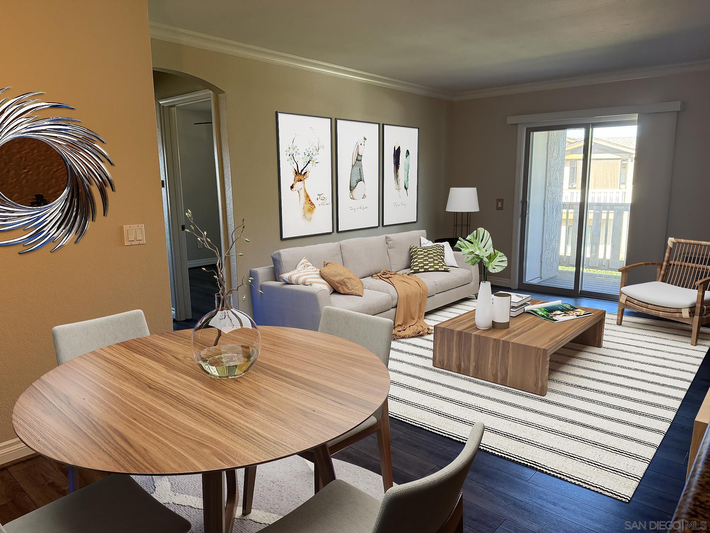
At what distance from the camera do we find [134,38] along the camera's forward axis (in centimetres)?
280

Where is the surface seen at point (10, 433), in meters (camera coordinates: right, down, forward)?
(-1.80, 0.87, 2.57)

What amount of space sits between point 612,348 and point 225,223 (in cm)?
357

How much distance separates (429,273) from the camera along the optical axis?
5.42m

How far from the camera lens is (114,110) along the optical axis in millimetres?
2766

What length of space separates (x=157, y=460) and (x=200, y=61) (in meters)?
3.68

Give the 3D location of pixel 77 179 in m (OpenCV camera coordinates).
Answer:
(-1.49, -0.47, 2.65)

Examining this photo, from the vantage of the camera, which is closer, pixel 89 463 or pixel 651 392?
pixel 89 463

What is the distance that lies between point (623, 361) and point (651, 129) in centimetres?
297

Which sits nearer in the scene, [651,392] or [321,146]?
[651,392]

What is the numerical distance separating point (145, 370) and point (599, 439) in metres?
2.38

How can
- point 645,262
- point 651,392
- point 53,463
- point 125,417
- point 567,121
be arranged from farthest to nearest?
point 567,121, point 645,262, point 651,392, point 53,463, point 125,417

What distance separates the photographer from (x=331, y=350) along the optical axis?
1899 millimetres

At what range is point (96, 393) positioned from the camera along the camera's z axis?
152 cm

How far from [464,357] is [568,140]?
12.5 feet

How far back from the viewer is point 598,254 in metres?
6.05

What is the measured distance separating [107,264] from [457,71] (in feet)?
13.7

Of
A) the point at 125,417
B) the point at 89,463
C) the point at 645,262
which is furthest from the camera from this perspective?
the point at 645,262

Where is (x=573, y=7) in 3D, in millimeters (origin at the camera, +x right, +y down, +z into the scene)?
(1497, -1772, 3371)

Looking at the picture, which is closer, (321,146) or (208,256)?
(321,146)

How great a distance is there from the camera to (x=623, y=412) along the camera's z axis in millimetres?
3027

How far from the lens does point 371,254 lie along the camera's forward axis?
17.3 feet

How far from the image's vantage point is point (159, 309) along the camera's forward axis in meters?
3.09
